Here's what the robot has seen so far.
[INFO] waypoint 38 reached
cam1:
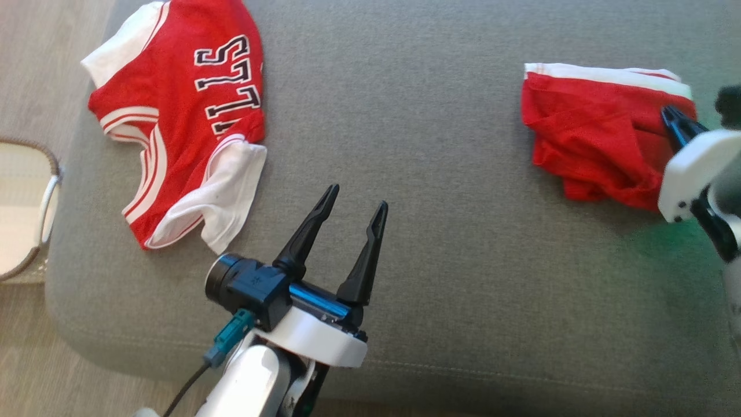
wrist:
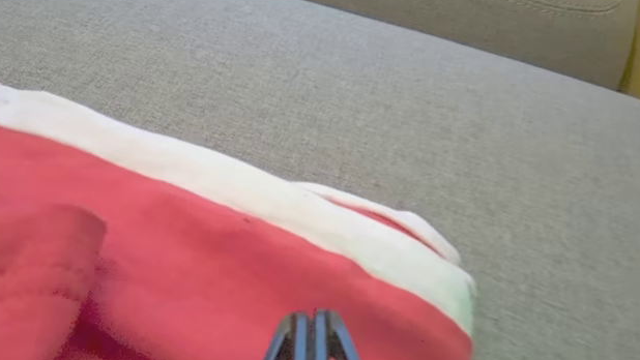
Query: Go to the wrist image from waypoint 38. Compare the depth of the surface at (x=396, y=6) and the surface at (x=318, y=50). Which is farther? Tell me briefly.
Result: Farther: the surface at (x=396, y=6)
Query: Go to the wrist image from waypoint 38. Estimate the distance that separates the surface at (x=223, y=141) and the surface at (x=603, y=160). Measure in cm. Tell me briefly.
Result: 16.9 centimetres
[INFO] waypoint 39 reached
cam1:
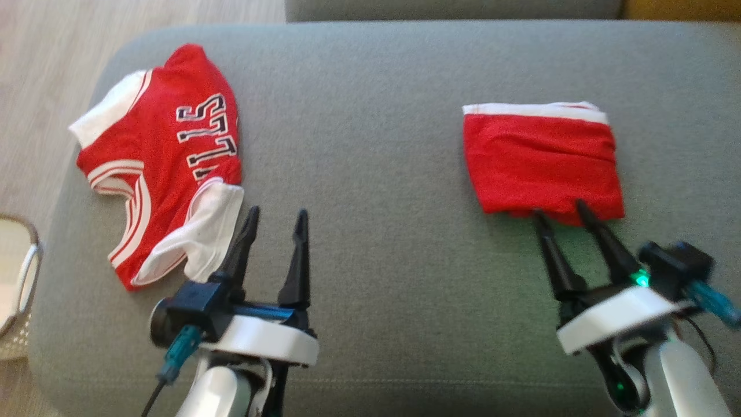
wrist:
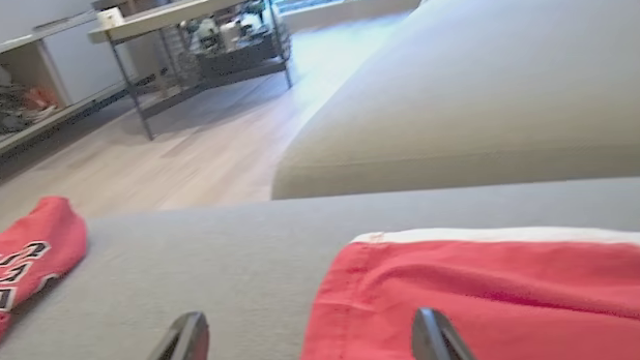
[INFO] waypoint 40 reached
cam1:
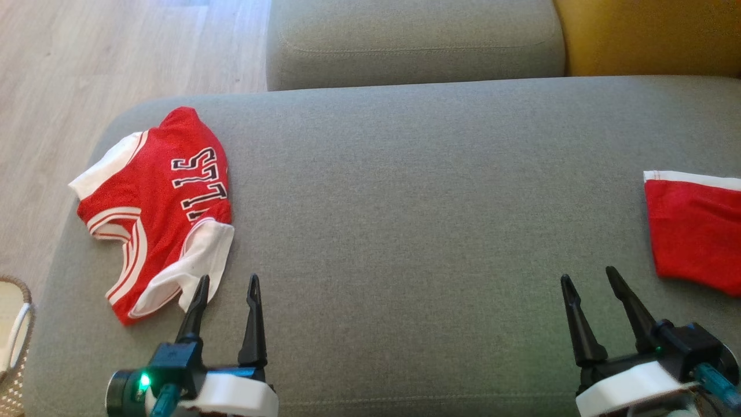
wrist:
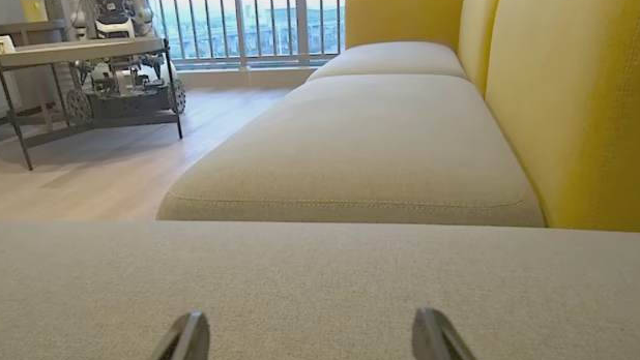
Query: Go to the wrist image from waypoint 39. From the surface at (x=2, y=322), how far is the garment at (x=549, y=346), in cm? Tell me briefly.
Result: Somewhere around 38.3 centimetres.
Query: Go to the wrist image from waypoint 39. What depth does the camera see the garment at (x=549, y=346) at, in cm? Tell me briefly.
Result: Around 18.5 centimetres.
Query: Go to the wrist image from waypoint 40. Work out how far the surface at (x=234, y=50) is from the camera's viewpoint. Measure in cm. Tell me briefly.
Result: I'd estimate 433.3 centimetres.
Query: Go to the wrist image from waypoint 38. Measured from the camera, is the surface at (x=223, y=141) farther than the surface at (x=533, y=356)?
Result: yes
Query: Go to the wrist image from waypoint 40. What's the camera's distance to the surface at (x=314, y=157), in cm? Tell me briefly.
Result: The surface at (x=314, y=157) sits about 80.8 centimetres away.
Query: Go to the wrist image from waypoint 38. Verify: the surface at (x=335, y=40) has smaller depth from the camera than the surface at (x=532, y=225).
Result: no
